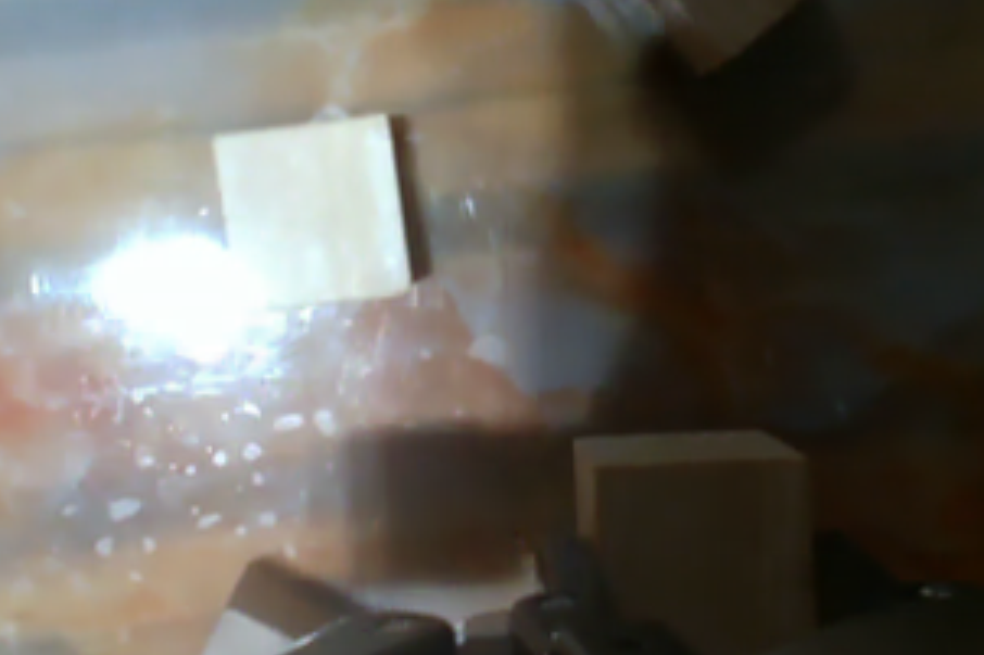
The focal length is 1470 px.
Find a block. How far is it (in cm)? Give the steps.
Pixel: (311, 177)
Edges: (301, 128), (324, 302)
Span in the image = sqrt((324 - 301)**2 + (302 - 128)**2) = 176 px
Physical span ~ 2.9 cm
Depth = focal length * physical span / span in the image = 1470 * 2.9 / 176 = 24.2 cm
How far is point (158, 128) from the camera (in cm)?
26.8
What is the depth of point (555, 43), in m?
0.271
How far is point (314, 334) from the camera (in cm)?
26.9
